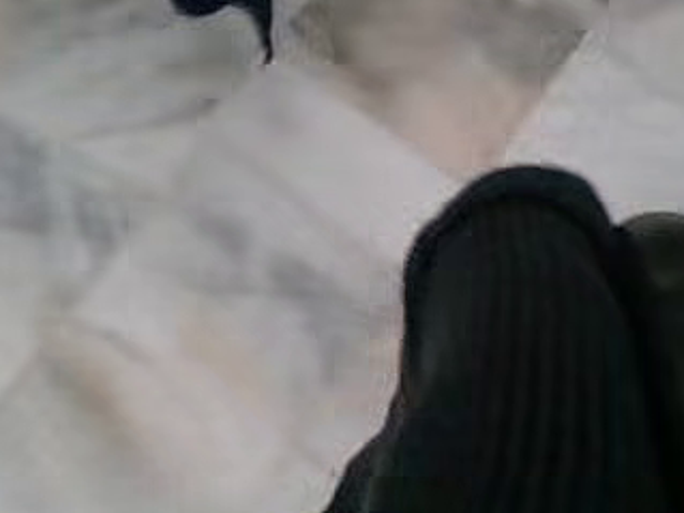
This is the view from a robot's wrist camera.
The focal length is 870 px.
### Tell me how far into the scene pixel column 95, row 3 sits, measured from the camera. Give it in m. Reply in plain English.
Pixel column 95, row 3 is at a depth of 1.097 m.

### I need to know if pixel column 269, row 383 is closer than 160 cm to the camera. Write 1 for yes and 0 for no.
1

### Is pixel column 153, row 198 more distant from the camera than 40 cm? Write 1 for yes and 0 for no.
1

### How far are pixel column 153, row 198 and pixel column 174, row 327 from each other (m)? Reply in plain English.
Pixel column 174, row 327 lies at a distance from pixel column 153, row 198 of about 0.152 m.

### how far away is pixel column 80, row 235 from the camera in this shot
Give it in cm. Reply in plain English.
Pixel column 80, row 235 appears at a camera distance of 93.7 cm.

